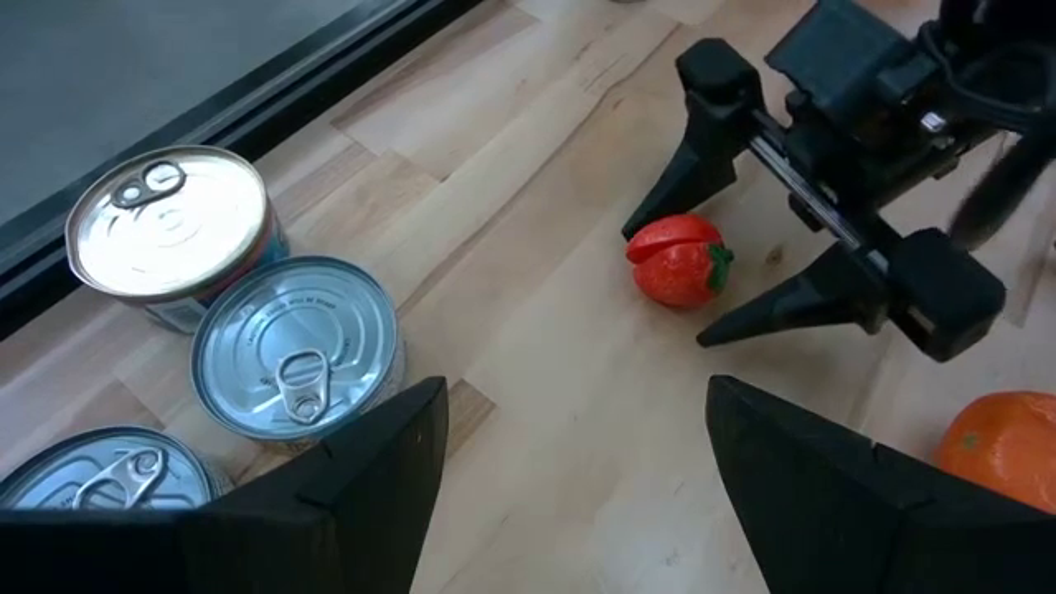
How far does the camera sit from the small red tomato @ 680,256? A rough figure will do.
25 cm

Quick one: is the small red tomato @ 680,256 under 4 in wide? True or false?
True

